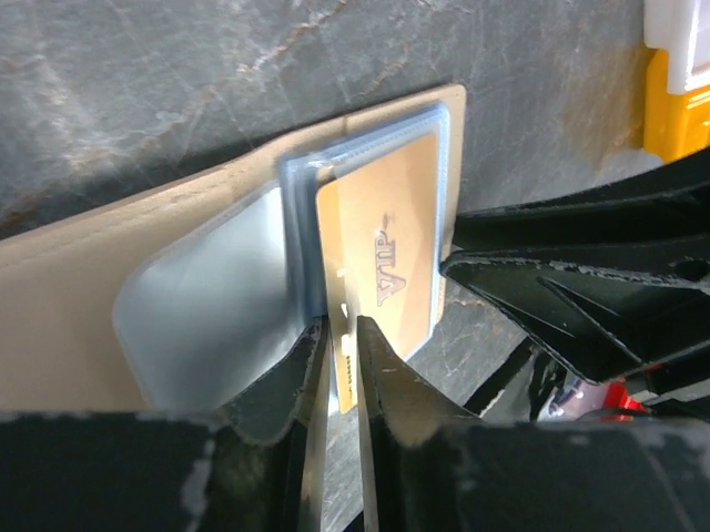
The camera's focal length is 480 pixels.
Is it the case that the spot at (618,162) is closer to the camera than the spot at (475,222)? Yes or no?
no

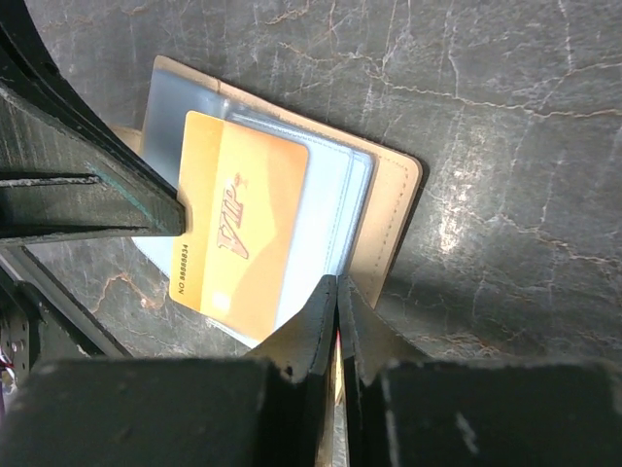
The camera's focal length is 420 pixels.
Is it the case that the spot at (36,267) is closer to the camera than the spot at (421,141)? Yes or no?
no

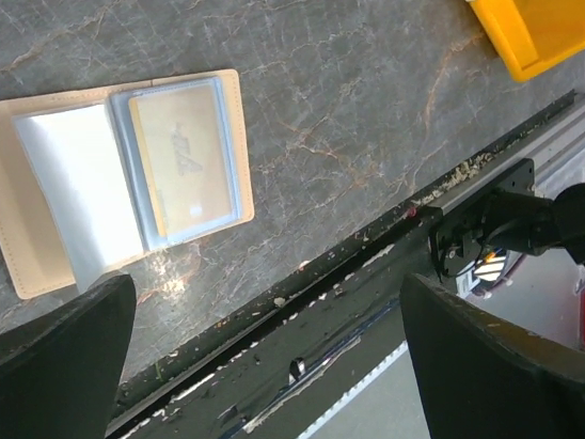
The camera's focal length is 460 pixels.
Is it the case that the spot at (524,412) is closer to the camera than the spot at (0,155)? Yes or no?
yes

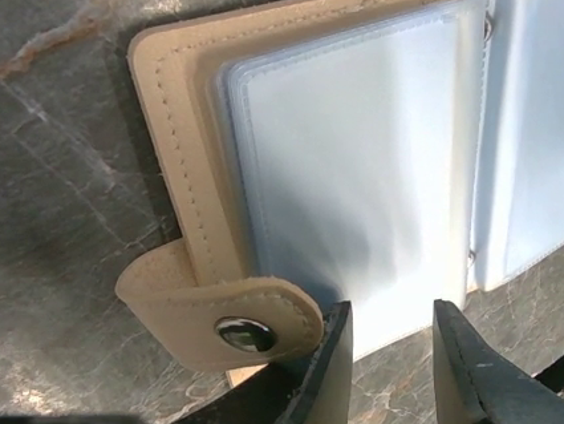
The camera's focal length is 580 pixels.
Is it the case that the spot at (36,396) is closer to the camera than the spot at (199,39)? Yes or no?
no

